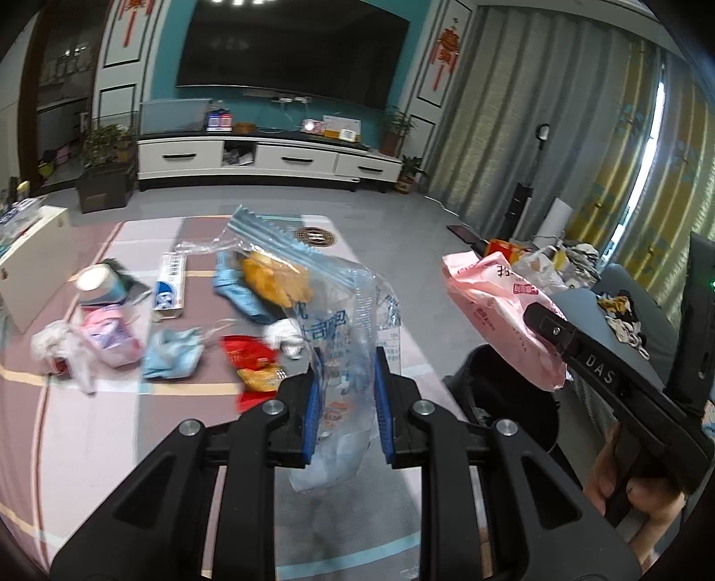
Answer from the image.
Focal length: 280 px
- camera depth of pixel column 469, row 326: 1.18 metres.
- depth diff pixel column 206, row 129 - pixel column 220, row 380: 1.18 metres.
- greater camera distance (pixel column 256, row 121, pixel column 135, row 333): Pixel column 256, row 121.
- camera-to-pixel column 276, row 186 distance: 1.91 metres.
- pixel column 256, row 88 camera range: 1.53 metres.
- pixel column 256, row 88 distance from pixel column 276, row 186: 0.80 metres.
